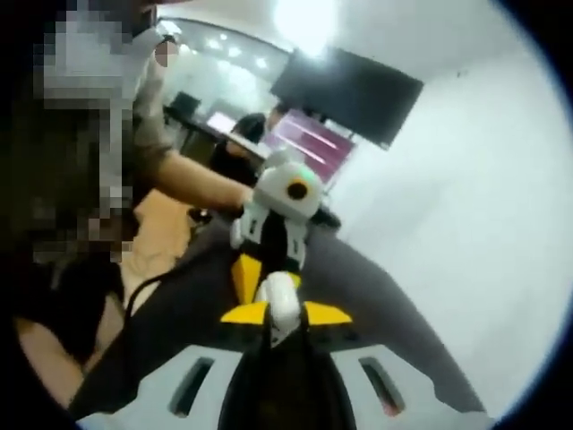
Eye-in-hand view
depth check: the spot at pixel x=146, y=243 beyond the spot at pixel x=352, y=202? Yes or no?
No

So how far away from us is the spot at pixel x=289, y=107 in this picture? Report lengths in cm. Reply in plain English.
It's about 80.3 cm away.

The spot at pixel x=321, y=185 is how far from the camera? Report lengths in cm. Reply in plain English.
It's about 22.3 cm away.

depth check: the spot at pixel x=286, y=242 beyond the spot at pixel x=341, y=333? Yes or no?
Yes

please estimate depth for the spot at pixel x=229, y=320
Report lengths in cm. Reply in plain English.
Roughly 8.1 cm from the viewpoint.

What's the distance between the spot at pixel x=341, y=333 and the spot at pixel x=289, y=107? Report lengths in cm. Reply in plain English.
Close to 93.3 cm.

How much is the distance from the spot at pixel x=229, y=320 to the spot at pixel x=286, y=242? Report lengths in cm. Reply in plain English.
Best guess: 14.2 cm.

I'd like to know the distance between the spot at pixel x=321, y=185 and the spot at pixel x=146, y=243. Report lengths in cm. Reply in plain English.
Roughly 126.5 cm in a straight line.

